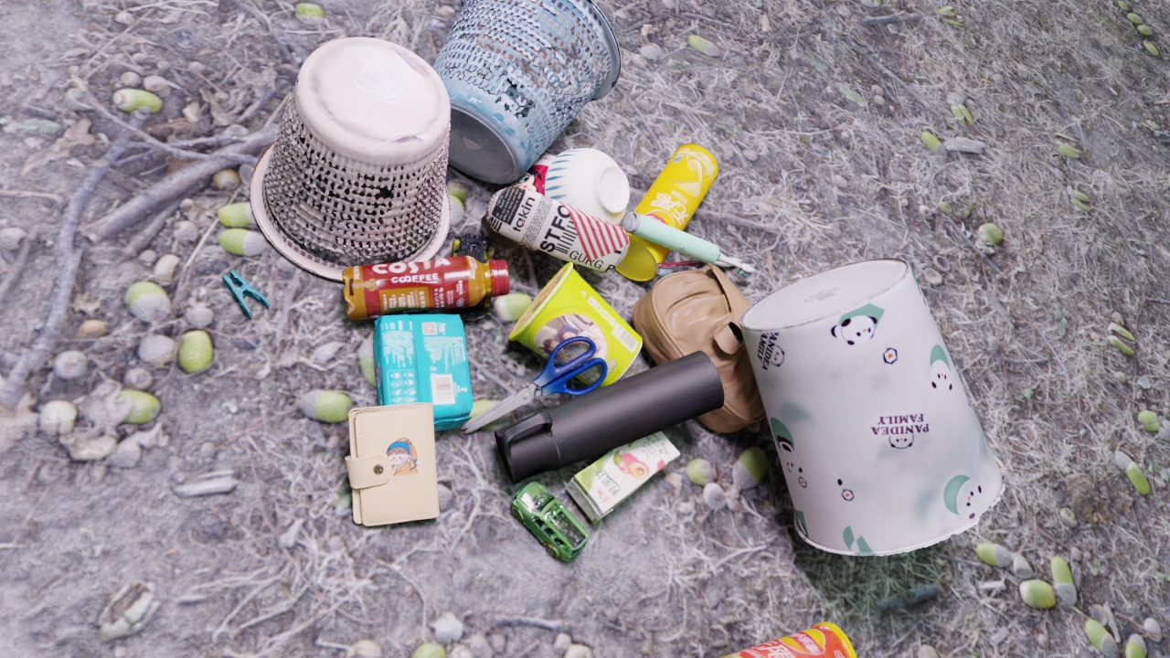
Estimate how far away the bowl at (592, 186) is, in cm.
103.8
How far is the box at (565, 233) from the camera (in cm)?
96.9
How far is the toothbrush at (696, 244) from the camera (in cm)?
104.2
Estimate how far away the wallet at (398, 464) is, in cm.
81.9
